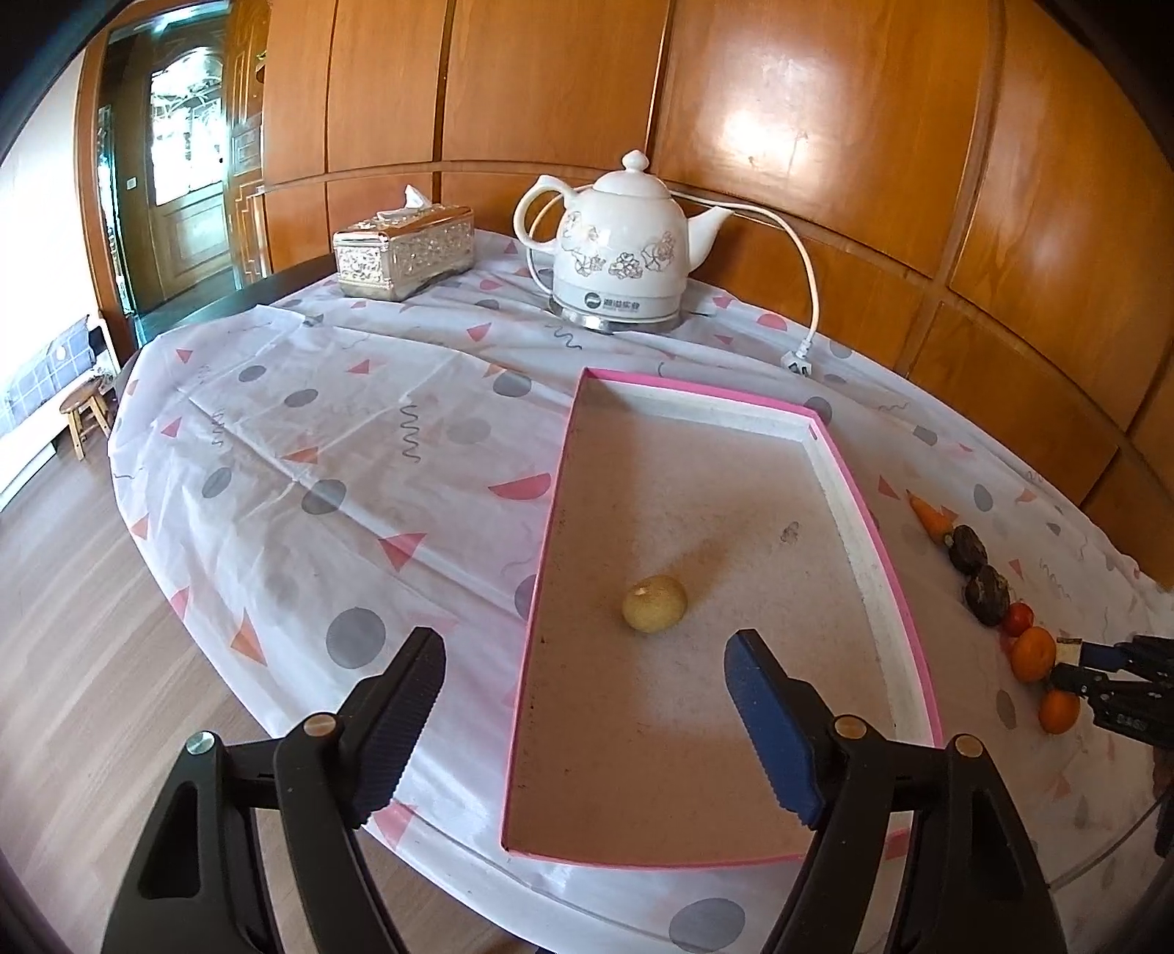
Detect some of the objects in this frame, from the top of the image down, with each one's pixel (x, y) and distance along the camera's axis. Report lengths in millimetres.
- white ceramic electric kettle: [624, 252], 391 mm
- ornate tissue box: [388, 255], 439 mm
- orange carrot: [936, 525], 282 mm
- dark brown mushroom: [966, 552], 262 mm
- yellow potato: [654, 604], 196 mm
- white pink shallow box: [629, 748], 166 mm

